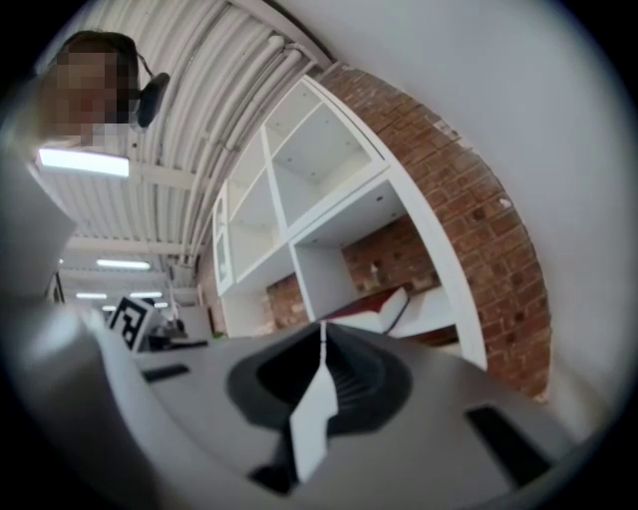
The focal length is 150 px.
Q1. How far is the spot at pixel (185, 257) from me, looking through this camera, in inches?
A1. Approx. 107.0 in

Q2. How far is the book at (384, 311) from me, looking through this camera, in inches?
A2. Approx. 8.2 in

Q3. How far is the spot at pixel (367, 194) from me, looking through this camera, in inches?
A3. Approx. 9.7 in

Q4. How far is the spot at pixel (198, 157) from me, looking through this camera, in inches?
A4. Approx. 51.1 in

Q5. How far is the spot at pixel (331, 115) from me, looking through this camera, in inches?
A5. Approx. 13.8 in

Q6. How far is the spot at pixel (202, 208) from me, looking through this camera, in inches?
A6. Approx. 61.8 in

